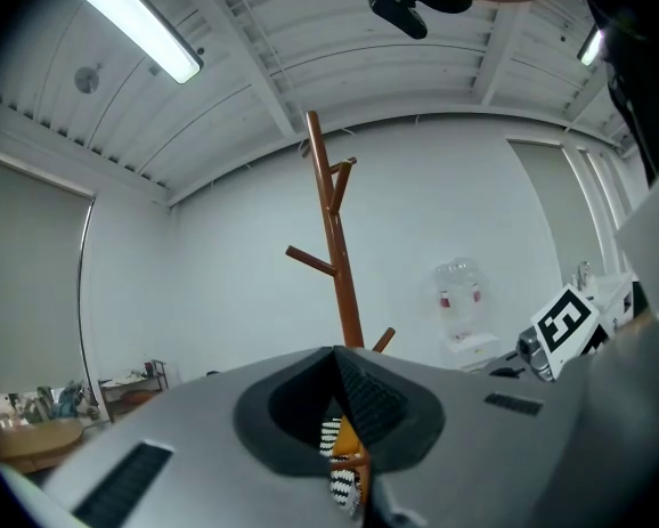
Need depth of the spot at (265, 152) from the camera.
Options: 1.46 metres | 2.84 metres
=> 1.46 metres
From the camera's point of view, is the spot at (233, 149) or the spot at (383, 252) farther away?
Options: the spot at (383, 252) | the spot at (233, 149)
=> the spot at (233, 149)
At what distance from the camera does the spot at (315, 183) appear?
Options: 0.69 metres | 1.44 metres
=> 1.44 metres
